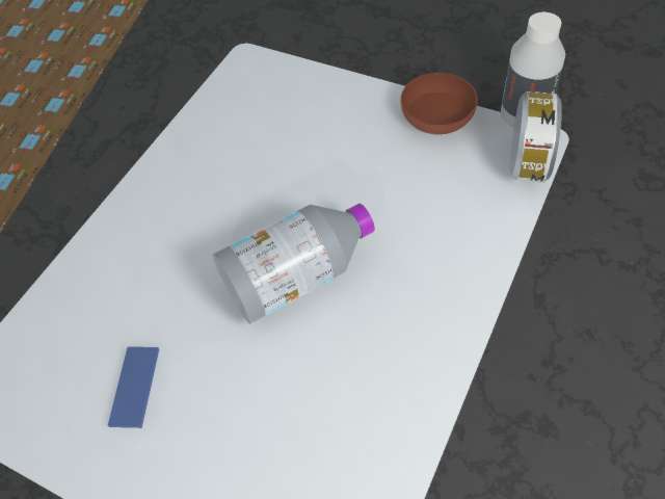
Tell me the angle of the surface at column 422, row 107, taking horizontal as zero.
0 deg

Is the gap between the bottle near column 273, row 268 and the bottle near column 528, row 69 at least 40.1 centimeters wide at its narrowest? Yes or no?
no

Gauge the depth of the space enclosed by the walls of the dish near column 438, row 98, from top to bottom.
2.0 centimeters

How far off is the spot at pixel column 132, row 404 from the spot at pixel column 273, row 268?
16.4 centimeters

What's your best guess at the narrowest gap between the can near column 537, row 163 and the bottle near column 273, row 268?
14.7 centimeters

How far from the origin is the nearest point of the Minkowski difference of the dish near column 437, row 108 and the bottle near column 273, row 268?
13.4 centimeters

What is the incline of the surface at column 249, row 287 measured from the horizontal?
44 deg

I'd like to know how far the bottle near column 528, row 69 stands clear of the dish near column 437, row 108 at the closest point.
2.7 centimeters

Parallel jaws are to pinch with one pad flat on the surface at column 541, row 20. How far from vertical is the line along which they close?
0 deg

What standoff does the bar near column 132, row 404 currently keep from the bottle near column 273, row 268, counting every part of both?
7.8 centimeters

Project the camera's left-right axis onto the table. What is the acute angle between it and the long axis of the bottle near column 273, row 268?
31 deg

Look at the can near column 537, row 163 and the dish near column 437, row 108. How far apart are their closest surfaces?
4.3 centimeters

